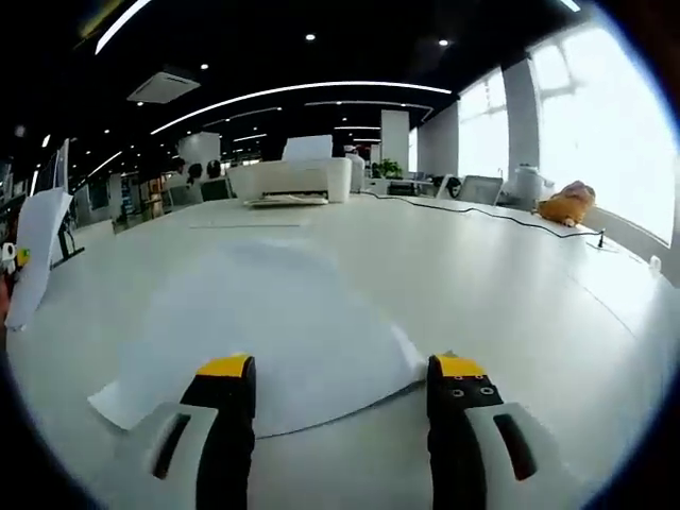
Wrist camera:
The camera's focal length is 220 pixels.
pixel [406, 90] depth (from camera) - 355cm
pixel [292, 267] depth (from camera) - 25cm
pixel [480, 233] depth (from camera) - 38cm
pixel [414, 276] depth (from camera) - 22cm
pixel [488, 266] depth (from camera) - 24cm
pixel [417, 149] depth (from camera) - 553cm
